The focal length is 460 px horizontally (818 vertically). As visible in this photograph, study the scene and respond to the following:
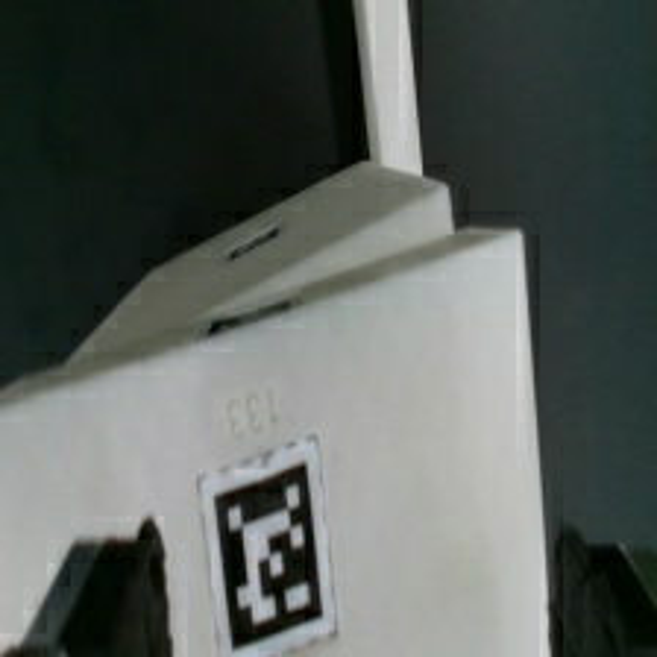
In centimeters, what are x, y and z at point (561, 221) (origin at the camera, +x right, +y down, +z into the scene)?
(13.6, -3.4, 27.8)

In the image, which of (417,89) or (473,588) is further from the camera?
(417,89)

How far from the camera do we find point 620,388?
0.30 m

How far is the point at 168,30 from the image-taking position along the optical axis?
24.0cm

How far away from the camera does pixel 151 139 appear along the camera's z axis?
245 millimetres

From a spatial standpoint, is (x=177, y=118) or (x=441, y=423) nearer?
(x=441, y=423)

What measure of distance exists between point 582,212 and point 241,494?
0.26 meters

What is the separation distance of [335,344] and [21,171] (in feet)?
0.73

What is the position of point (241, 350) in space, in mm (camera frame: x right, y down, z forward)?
(-18, 3, 93)

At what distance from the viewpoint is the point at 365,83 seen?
0.802ft

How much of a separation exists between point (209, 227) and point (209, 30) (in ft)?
0.19

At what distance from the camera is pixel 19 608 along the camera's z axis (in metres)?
0.09

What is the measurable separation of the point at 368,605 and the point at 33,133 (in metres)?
0.23

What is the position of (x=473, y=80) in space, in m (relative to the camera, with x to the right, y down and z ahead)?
(0.079, -0.077, 0.262)

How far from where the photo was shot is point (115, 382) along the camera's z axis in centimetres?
9.0

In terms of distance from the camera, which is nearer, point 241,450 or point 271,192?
point 241,450

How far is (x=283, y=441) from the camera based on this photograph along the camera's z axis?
96mm

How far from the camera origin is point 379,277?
98 mm

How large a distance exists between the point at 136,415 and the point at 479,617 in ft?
0.26

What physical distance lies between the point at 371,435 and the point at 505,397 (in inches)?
1.21

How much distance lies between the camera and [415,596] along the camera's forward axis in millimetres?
104
